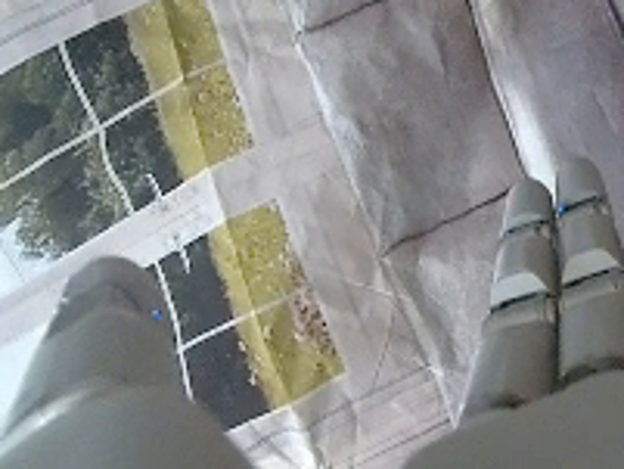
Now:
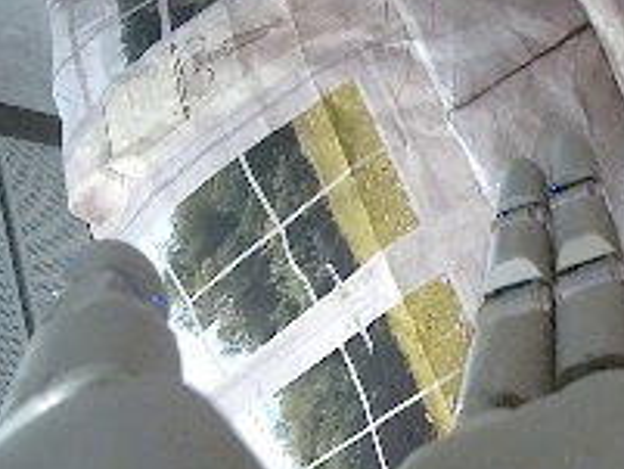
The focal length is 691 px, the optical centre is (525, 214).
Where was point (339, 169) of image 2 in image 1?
[172, 75]
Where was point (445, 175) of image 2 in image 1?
[287, 99]
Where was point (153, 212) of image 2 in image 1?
out of view
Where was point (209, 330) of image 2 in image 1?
[7, 230]
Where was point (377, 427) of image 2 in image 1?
[185, 350]
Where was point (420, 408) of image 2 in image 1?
[233, 335]
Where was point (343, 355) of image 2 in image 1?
[156, 272]
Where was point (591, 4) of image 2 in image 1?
out of view
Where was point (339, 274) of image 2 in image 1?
[161, 187]
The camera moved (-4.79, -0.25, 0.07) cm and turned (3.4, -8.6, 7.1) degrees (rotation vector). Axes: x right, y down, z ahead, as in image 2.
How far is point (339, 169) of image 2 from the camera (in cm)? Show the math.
In image 1: (172, 75)
Lens distortion: small, but non-square pixels can throw off triangulation
Depth by eye: about 62.3 cm
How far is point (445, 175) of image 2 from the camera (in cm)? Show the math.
In image 1: (287, 99)
Lens distortion: small, but non-square pixels can throw off triangulation
Depth by eye: about 60.2 cm
